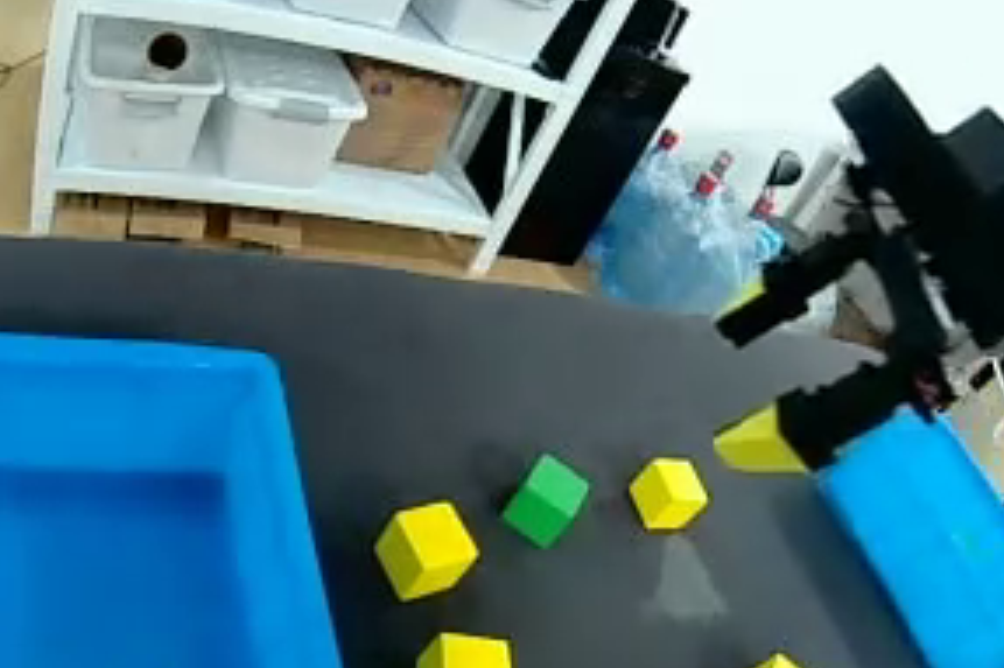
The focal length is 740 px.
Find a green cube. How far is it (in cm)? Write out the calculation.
Location: (547, 494)
Opposite edges: (523, 537), (569, 467)
Size in the image = sqrt((569 - 523)**2 + (537 - 467)**2) = 84 px
Real size ~ 4.4 cm
Depth = focal length * real size / size in the image = 740 * 4.4 / 84 = 38.8 cm
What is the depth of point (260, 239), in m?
1.589
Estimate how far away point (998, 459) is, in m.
1.599
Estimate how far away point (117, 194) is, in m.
1.375
